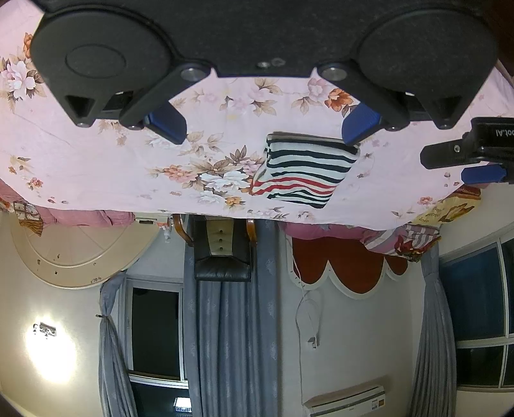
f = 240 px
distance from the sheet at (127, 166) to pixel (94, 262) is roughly 169cm
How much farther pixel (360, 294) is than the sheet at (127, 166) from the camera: 144cm.
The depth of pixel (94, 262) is 168cm.
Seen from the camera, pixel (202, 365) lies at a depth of 150cm.
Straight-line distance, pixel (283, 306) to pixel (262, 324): 27cm.
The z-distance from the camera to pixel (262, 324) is 172cm.
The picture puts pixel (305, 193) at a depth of 67cm.
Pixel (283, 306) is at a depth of 191cm.
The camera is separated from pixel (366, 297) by 204cm.
